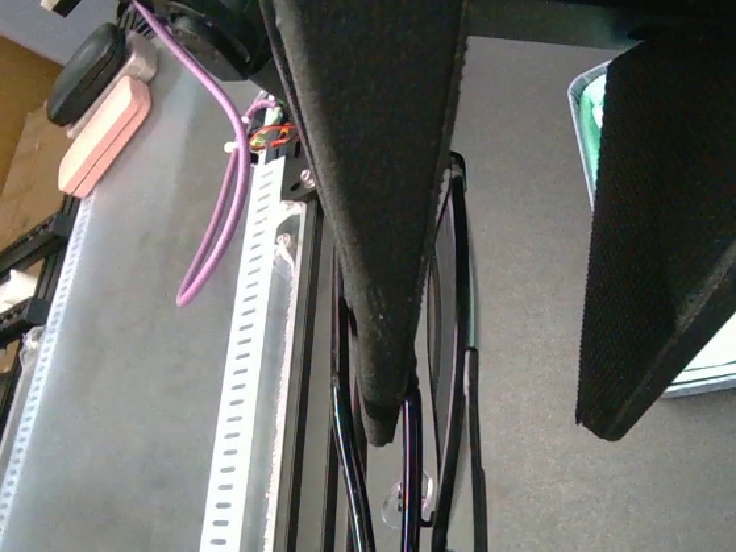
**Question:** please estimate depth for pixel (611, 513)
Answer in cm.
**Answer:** 22

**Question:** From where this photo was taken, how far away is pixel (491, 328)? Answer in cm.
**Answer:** 28

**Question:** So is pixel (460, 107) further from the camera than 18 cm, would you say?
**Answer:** yes

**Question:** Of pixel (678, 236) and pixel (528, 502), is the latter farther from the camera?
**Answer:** yes

